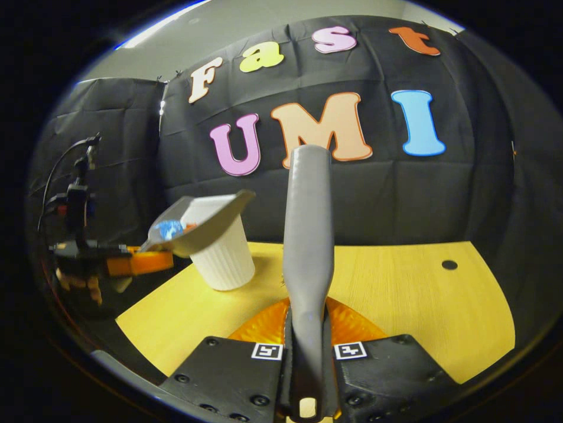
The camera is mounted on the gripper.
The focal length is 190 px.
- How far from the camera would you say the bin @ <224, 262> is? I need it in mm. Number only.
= 472
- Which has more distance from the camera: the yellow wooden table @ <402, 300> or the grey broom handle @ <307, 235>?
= yellow wooden table
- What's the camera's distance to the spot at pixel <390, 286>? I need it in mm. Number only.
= 379
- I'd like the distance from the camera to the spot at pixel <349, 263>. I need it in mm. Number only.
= 519
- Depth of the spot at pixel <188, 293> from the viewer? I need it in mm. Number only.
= 502
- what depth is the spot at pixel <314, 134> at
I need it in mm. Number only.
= 611
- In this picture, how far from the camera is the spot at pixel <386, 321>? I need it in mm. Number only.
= 284
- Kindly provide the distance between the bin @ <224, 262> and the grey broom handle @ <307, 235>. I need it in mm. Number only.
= 417
